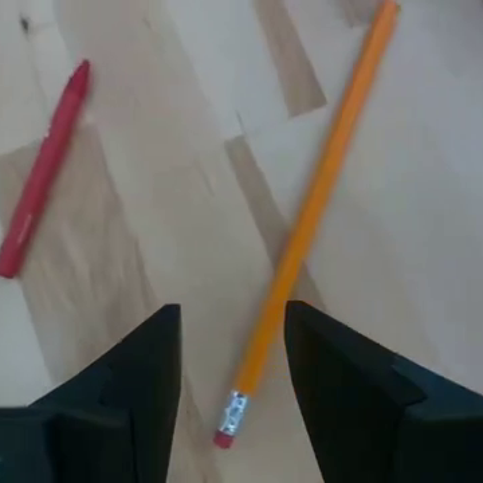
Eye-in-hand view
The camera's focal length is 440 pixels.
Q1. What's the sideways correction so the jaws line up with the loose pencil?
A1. 0.031 m right

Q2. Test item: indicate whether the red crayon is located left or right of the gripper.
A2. left

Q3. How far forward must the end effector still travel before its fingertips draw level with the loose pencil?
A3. 0.048 m

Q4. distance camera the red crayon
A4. 0.156 m

